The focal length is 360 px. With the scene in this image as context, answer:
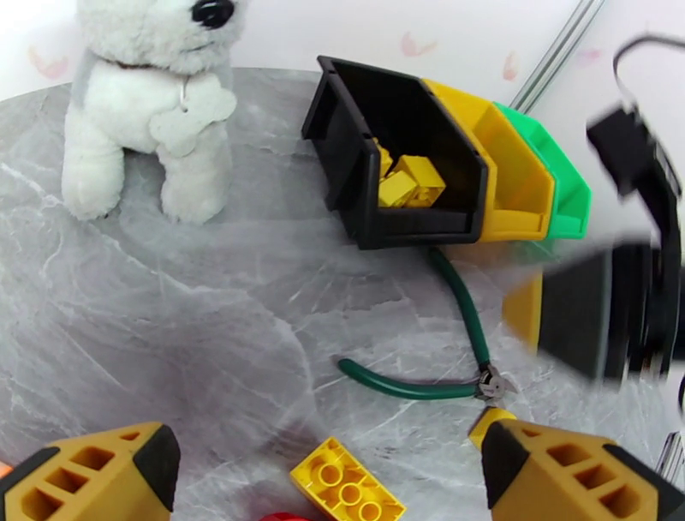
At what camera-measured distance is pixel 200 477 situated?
16.0cm

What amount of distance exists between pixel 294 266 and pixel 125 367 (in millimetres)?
135

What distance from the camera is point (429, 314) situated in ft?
0.89

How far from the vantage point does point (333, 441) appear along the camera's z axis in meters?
0.18

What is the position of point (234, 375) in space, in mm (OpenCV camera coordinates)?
(-58, 63, 199)

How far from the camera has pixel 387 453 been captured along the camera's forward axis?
0.663ft

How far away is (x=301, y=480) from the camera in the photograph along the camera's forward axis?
0.16 meters

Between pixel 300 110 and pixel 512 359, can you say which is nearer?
pixel 512 359

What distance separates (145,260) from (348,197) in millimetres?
154

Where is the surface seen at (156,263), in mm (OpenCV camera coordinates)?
(-117, -3, 218)

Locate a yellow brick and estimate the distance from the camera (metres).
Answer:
[348,489], 0.167 metres

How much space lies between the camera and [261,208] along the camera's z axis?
271 mm

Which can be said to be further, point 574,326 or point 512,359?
point 512,359

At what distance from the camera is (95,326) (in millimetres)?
181

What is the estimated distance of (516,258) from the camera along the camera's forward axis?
0.35 m

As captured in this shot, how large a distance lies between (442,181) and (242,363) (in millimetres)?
234

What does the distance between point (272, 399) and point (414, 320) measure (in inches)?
4.80

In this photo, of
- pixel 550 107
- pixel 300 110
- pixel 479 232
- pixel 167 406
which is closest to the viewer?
pixel 167 406
